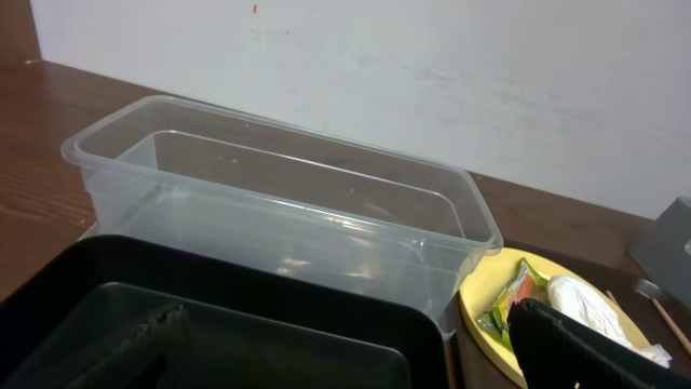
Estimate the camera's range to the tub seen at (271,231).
It's 25.6 cm away.
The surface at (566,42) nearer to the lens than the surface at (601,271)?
no
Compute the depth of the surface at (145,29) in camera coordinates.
It's 54.7 cm away.
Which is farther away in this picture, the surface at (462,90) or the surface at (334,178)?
The surface at (462,90) is the farther one.
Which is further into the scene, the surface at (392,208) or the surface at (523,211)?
The surface at (523,211) is more distant.
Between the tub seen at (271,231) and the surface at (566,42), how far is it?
I'd say 51.5 cm.
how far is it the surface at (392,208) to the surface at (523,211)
It comes to 27.1 cm.
